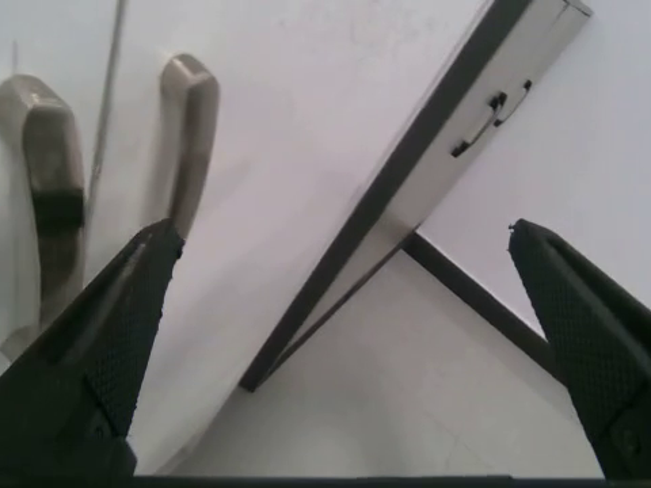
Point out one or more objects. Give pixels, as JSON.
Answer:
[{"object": "handles", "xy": [189, 136]}]

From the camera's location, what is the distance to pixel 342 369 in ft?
3.643

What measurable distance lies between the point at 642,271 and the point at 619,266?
50 millimetres

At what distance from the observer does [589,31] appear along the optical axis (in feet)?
3.179

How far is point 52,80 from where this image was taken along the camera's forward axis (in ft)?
0.408

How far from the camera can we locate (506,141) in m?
1.146

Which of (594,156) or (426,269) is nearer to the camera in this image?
(594,156)

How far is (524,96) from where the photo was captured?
3.332 feet

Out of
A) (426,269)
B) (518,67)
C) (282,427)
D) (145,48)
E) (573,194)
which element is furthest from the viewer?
(426,269)

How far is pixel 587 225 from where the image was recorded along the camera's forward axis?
1130 mm

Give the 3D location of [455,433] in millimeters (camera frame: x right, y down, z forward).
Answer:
(329, 483, 1120)

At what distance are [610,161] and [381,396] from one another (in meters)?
0.785

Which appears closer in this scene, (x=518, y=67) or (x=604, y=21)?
(x=518, y=67)

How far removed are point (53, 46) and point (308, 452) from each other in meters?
0.943

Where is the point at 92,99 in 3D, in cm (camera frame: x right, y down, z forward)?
(-7.5, -4.6, 13.9)

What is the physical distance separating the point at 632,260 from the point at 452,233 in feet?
1.478

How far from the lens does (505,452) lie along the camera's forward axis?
3.770ft

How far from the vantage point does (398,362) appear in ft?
3.939
